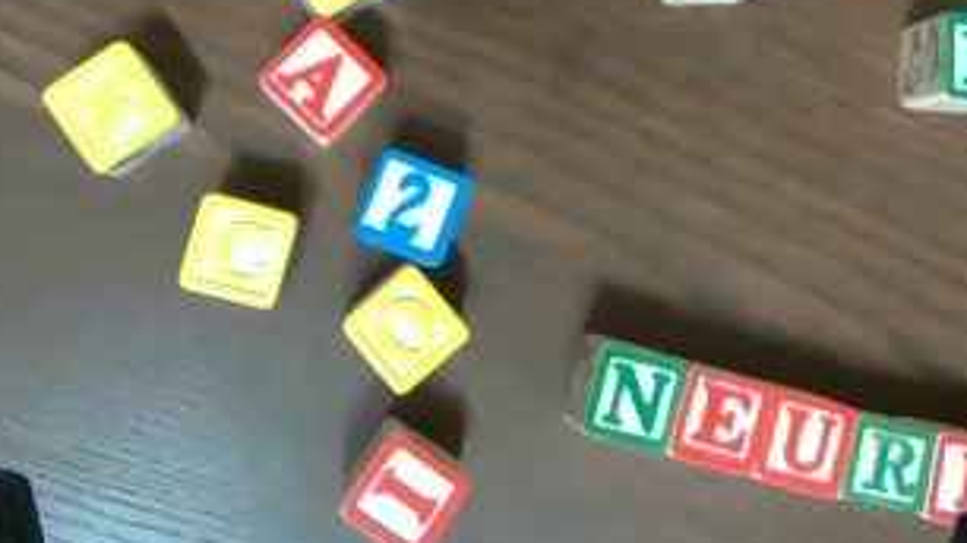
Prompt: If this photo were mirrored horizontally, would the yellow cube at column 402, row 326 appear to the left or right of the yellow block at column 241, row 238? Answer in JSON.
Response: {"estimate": "left"}

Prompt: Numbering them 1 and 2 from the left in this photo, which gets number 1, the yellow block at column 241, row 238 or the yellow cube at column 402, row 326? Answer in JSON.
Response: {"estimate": "the yellow block"}

